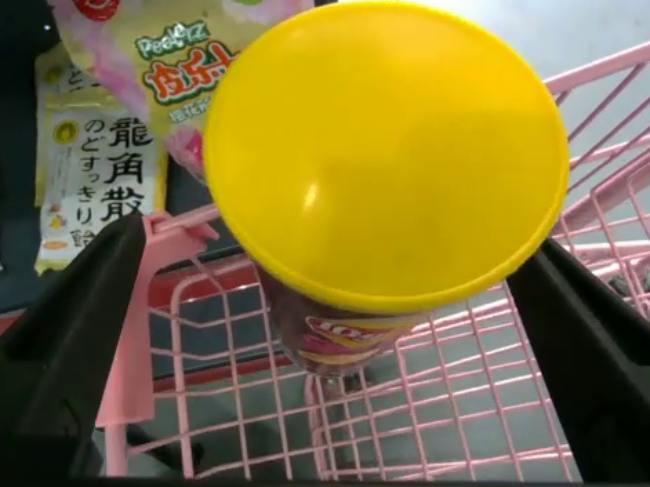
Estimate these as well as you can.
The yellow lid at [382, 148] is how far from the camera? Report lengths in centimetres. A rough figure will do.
8
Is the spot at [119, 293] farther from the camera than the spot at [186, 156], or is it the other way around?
spot at [186, 156]
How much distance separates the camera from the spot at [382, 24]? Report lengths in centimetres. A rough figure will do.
9
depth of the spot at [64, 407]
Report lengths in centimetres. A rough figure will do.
7
